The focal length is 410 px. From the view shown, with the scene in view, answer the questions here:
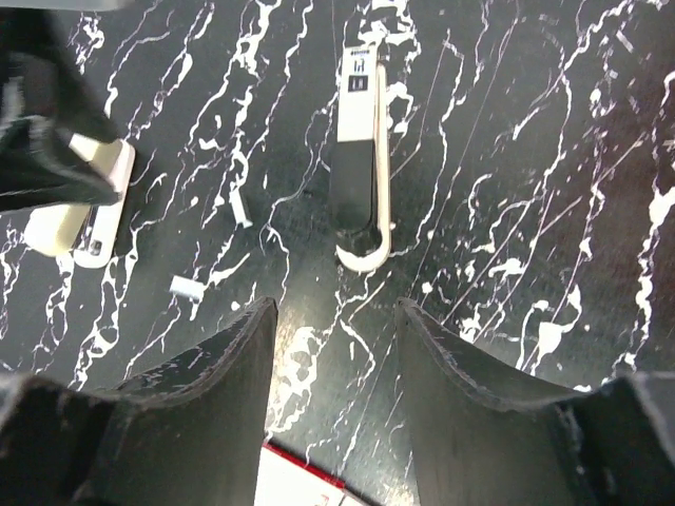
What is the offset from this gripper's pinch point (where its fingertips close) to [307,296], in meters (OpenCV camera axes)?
(-0.022, 0.008, 0.141)

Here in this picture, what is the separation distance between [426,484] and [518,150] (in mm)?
243

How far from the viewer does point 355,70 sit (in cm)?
27.3

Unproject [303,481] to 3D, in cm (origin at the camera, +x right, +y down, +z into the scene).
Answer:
(-2.4, 13.9, 25.5)

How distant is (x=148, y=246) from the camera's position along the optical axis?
12.72 inches

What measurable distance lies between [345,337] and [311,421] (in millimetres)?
59

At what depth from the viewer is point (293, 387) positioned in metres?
0.28

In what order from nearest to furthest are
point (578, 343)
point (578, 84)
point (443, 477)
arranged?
point (443, 477), point (578, 343), point (578, 84)

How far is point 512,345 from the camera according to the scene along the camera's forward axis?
258mm

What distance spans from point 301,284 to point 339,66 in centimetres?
17.1

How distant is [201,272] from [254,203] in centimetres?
6.5

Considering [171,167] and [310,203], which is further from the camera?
[171,167]

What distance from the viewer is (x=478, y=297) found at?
26.8cm

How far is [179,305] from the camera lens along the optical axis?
1.011 feet

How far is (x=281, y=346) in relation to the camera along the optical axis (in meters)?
0.29

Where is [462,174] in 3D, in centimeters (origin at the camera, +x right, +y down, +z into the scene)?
(8.3, -5.7, 28.5)

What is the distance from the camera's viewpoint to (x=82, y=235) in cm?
32.7

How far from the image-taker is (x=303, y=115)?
318mm

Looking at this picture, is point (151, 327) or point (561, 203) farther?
point (151, 327)

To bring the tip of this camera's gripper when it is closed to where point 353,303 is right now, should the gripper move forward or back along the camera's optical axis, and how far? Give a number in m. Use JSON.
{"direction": "forward", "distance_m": 0.134}

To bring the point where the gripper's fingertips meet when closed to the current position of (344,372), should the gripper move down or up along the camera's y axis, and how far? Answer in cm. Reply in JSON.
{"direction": "down", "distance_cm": 5.7}

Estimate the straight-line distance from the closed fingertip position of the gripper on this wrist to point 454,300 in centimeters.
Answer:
14.3

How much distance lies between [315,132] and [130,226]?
166 millimetres

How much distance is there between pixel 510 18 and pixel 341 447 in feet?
1.07

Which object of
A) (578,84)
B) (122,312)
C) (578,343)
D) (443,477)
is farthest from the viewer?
(122,312)

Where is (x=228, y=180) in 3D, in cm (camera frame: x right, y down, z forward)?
(-8.8, -5.9, 32.0)

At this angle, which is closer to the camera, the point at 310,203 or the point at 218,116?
the point at 310,203
